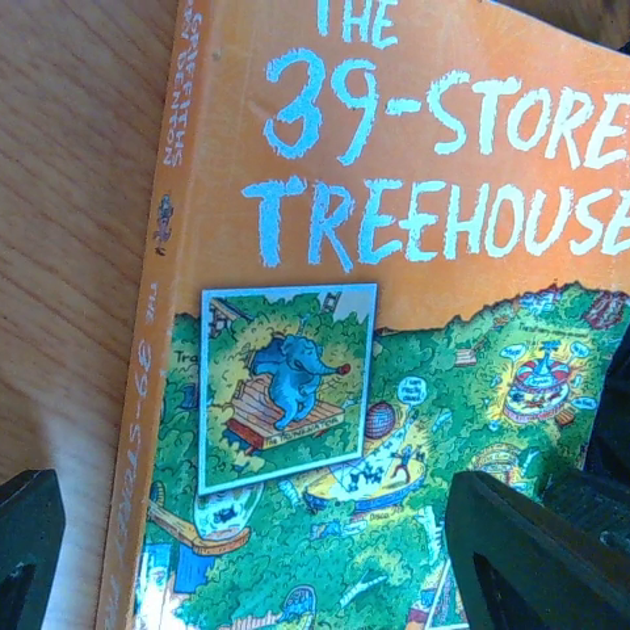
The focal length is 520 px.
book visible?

Yep.

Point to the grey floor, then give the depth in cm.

No grey floor in view.

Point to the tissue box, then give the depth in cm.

Not in the image.

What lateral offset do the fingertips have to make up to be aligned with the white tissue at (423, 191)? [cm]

No white tissue visible.

